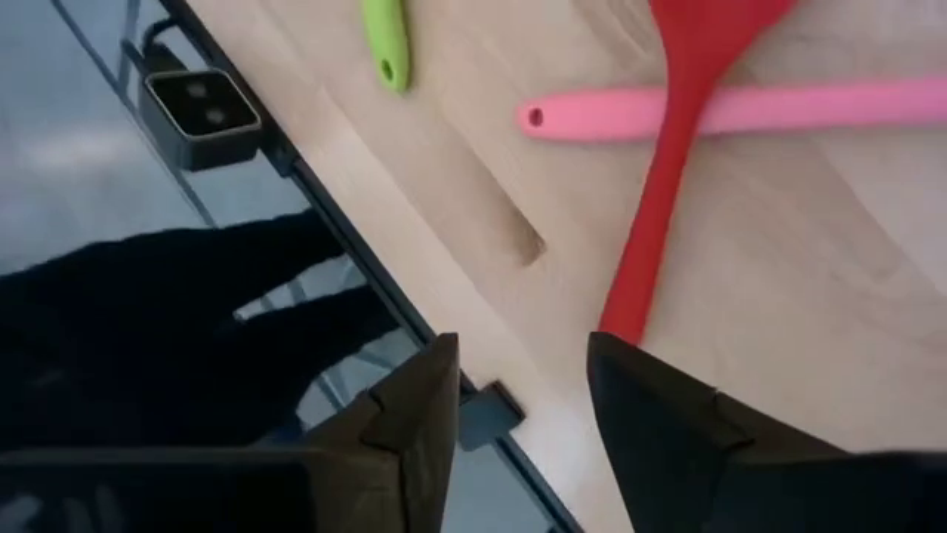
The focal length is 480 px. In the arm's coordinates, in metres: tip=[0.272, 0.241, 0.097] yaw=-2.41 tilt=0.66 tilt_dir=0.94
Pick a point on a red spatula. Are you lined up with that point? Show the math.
Red spatula: pixel (673, 178)
Where the gripper would land if it went straight down: (635, 243)
Error right in the picture ~ 0.007 m
Error up in the picture ~ 0.023 m
Picture right, in the arm's axes = (cos(yaw), sin(yaw)) = (cos(-2.41), sin(-2.41)) = (-0.744, -0.668)
Picture up, in the arm's axes = (-sin(yaw), cos(yaw)) = (0.668, -0.744)
Move = error right * picture right + error up * picture up = 0.007 * (-0.744, -0.668) + 0.023 * (0.668, -0.744) = (0.010, -0.022) m
Goal = tip + move = (0.272, 0.241) + (0.010, -0.022) = (0.282, 0.219) m
Length of the move = sqrt(0.010**2 + (-0.022)**2) = 0.024 m
Lined up (within 0.02 m)? 0.024 >= 0.02, so no
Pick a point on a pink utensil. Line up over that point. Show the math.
Pink utensil: pixel (740, 110)
Where the gripper would land if it went straight down: (635, 243)
Error right in the picture ~ 0.019 m
Error up in the picture ~ 0.044 m
Picture right, in the arm's axes = (cos(yaw), sin(yaw)) = (cos(-2.41), sin(-2.41)) = (-0.744, -0.668)
Picture up, in the arm's axes = (-sin(yaw), cos(yaw)) = (0.668, -0.744)
Move = error right * picture right + error up * picture up = 0.019 * (-0.744, -0.668) + 0.044 * (0.668, -0.744) = (0.015, -0.045) m
Goal = tip + move = (0.272, 0.241) + (0.015, -0.045) = (0.287, 0.196) m
Length of the move = sqrt(0.015**2 + (-0.045)**2) = 0.047 m
Lined up to begin with (within 0.02 m)? 0.047 >= 0.02, so no
